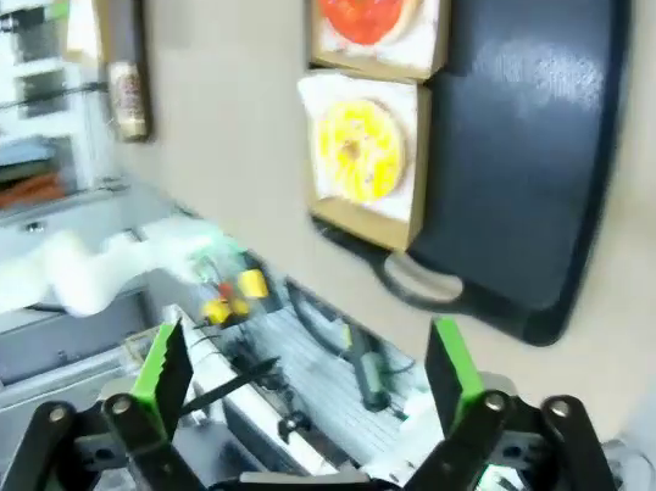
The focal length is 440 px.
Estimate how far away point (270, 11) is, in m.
0.479
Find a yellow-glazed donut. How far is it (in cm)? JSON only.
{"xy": [360, 140], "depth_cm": 37.5}
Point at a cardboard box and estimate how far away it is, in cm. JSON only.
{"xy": [367, 65], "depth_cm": 35.5}
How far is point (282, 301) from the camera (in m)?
0.915
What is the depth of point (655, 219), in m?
0.226
